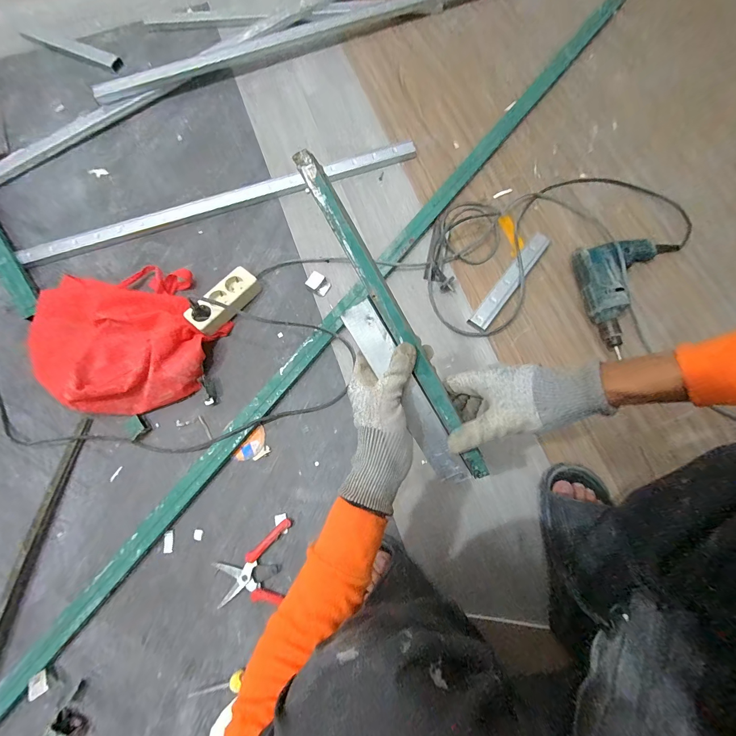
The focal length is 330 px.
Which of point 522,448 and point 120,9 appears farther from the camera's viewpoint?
point 120,9

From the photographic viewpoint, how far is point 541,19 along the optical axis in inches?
35.96

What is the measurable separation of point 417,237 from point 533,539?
25.08 inches

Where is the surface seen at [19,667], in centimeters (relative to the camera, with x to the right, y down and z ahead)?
(-59.1, 50.6, 55.2)

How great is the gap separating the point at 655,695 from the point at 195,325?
74.6 cm

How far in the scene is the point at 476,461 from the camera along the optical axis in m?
0.38

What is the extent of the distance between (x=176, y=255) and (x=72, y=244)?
0.24 m

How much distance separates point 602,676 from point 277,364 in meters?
0.61

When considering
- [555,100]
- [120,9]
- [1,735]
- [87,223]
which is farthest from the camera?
[120,9]

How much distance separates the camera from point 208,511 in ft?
1.96

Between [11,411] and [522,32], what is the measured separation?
157.0cm

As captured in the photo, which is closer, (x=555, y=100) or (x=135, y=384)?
(x=135, y=384)

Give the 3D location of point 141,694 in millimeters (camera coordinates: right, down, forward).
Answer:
(-375, 541, 541)

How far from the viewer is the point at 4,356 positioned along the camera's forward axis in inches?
27.34

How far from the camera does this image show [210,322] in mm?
659

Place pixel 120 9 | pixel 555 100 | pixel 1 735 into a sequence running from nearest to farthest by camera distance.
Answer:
pixel 1 735 → pixel 555 100 → pixel 120 9

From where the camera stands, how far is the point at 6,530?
61.2 centimetres

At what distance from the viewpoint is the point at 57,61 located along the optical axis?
2.954ft

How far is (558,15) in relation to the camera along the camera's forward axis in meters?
0.90

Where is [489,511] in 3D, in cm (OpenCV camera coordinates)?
(22.3, 26.3, 59.6)

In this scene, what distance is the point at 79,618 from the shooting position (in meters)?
0.56

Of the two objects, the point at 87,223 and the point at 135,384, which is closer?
the point at 135,384

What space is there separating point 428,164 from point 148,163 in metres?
0.70
